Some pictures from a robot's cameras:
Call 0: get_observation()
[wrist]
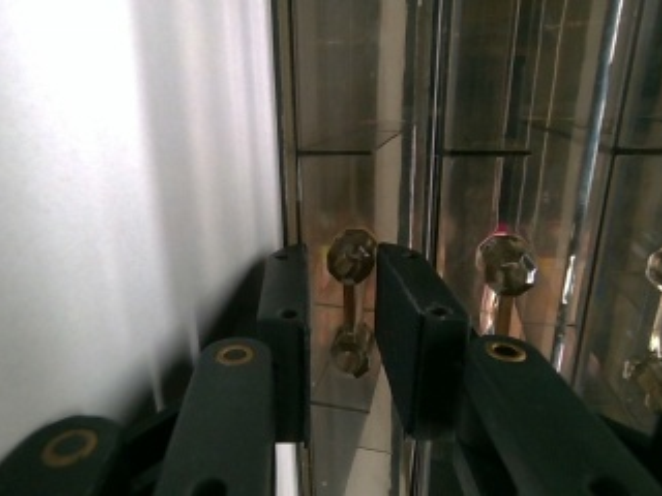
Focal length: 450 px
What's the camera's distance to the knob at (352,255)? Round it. 9 cm
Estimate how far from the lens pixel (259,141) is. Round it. 10 cm
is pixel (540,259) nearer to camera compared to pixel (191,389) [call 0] no
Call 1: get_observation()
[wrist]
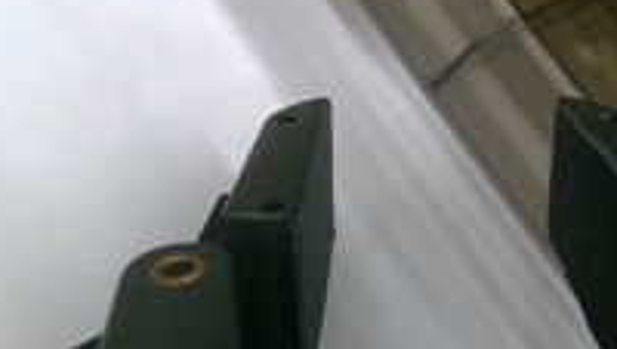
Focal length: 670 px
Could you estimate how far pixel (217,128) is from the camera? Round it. 12 cm
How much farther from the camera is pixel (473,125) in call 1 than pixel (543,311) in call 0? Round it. 4 cm
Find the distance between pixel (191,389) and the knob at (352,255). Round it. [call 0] 4 cm
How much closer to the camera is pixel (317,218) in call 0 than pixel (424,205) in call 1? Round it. 2 cm
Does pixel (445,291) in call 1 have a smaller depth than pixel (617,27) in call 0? no
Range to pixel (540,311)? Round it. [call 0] 10 cm
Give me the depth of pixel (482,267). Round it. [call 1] 13 cm
